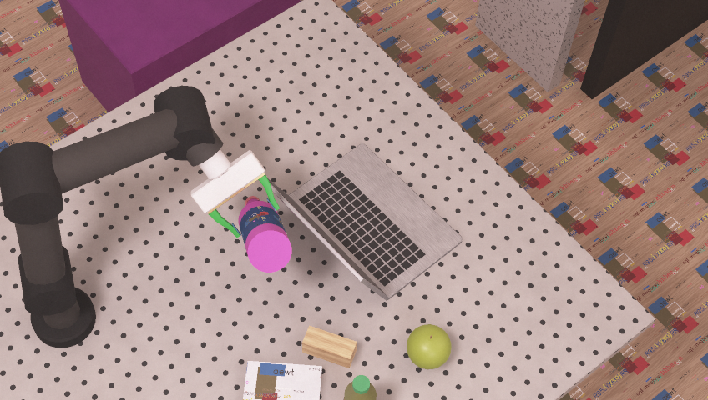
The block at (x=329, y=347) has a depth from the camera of 2.12 m.
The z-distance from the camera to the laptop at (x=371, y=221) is 2.31 m.
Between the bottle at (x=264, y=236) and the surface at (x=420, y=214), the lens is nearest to the bottle at (x=264, y=236).
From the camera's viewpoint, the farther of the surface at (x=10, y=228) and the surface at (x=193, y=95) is the surface at (x=10, y=228).
